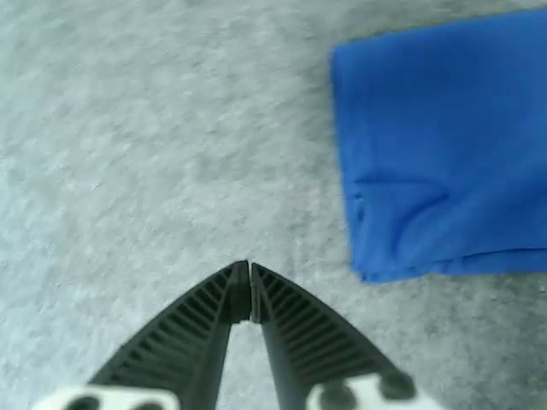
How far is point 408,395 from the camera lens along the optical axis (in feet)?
0.243

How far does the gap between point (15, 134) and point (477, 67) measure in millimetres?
293

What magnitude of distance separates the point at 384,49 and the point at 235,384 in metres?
0.234

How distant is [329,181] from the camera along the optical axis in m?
0.239

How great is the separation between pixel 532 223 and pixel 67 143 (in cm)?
28.8

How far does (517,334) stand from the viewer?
0.785 ft

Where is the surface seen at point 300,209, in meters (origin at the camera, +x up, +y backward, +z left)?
(-0.002, -0.244, -0.018)

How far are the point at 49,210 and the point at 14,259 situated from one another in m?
0.047

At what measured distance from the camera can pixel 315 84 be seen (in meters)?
0.233

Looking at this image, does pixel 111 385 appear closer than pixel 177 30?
Yes

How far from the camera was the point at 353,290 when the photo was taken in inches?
9.73

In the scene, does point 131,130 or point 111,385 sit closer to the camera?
point 111,385

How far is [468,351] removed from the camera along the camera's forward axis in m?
0.244

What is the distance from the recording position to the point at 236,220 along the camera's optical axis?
250 millimetres

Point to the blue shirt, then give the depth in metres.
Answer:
(444, 146), 0.219 metres

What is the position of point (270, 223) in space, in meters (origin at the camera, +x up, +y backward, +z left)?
(-0.011, -0.247, 0.001)

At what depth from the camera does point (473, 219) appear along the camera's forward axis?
0.217 m
